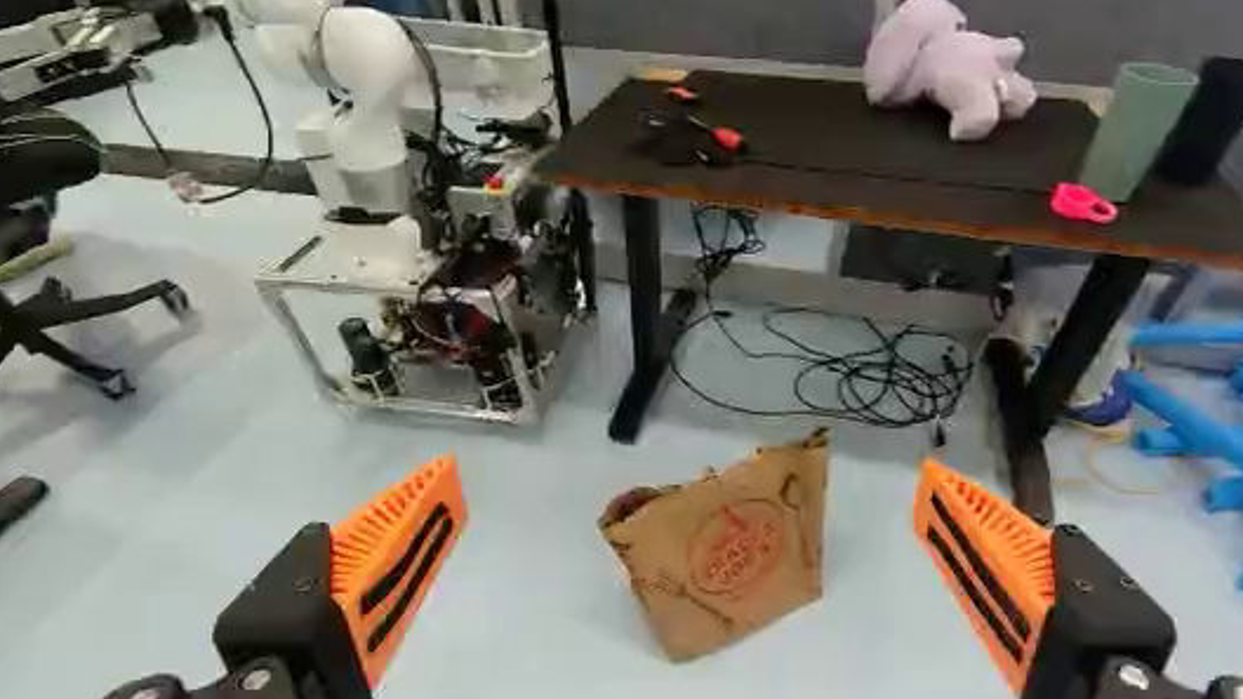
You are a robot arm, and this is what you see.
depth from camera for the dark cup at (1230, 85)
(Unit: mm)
755 mm.
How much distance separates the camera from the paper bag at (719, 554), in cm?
89.0 cm.
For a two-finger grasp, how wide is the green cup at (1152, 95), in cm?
8.3 cm.
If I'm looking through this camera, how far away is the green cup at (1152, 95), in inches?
27.6 in.
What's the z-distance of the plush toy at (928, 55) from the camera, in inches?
39.1 in.
